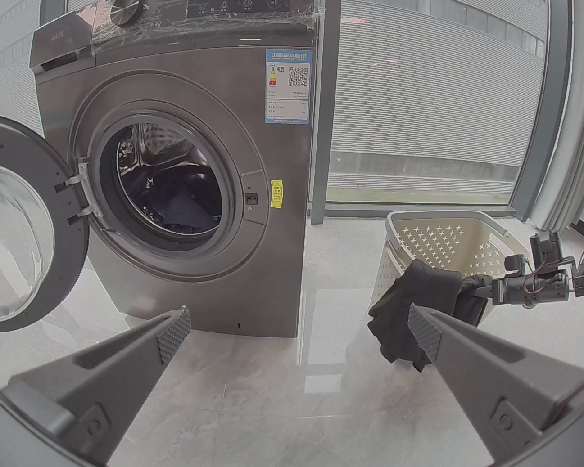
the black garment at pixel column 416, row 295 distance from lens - 43.0 cm
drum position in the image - column 173, row 197
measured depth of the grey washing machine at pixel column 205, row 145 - 35.5 cm
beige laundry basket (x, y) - column 449, row 240
